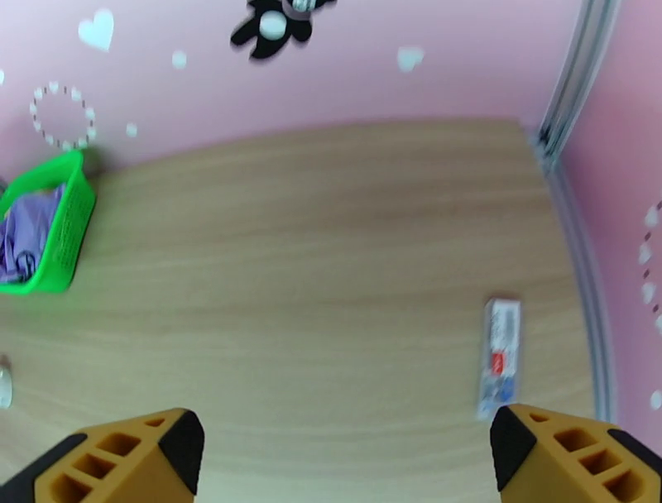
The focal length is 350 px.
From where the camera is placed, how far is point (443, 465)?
0.955 ft

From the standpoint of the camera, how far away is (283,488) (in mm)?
298

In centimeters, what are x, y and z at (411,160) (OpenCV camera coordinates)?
(9.1, -13.2, 44.3)

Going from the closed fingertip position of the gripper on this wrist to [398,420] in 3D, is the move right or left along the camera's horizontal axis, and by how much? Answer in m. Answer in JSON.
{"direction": "right", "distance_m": 0.053}

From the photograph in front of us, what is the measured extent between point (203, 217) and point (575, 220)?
0.519 m

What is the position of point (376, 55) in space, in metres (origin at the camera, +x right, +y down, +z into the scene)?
(0.043, -0.259, 0.382)

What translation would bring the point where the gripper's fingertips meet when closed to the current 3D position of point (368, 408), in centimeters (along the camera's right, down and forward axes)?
(2.4, 9.8, 23.6)

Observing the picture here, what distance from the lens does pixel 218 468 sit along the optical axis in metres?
0.311

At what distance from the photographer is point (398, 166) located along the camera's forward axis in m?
0.442

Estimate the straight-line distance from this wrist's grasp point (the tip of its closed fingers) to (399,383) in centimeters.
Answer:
26.0

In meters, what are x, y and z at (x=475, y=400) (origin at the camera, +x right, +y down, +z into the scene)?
(0.135, 0.142, 0.315)

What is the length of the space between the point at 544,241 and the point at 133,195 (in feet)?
2.000

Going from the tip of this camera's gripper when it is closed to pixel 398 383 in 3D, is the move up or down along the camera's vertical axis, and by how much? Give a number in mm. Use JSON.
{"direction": "down", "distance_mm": 75}

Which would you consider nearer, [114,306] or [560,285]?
[560,285]

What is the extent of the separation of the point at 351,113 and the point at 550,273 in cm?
34.7

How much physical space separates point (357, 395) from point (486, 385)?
13.1 centimetres

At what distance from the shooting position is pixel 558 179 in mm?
433

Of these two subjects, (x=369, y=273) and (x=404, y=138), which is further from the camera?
(x=404, y=138)

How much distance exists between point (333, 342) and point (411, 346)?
0.081 meters

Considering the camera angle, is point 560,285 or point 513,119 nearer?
point 560,285

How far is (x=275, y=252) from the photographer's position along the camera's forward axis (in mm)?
411

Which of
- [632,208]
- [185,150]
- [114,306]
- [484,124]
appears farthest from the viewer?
[185,150]

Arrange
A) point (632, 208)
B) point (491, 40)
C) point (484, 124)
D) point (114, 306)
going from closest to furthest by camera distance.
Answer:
point (632, 208), point (491, 40), point (114, 306), point (484, 124)

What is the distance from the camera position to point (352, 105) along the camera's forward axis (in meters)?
0.460

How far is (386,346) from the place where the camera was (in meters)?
0.351

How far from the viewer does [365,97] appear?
0.447m

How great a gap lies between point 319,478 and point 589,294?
38.5cm
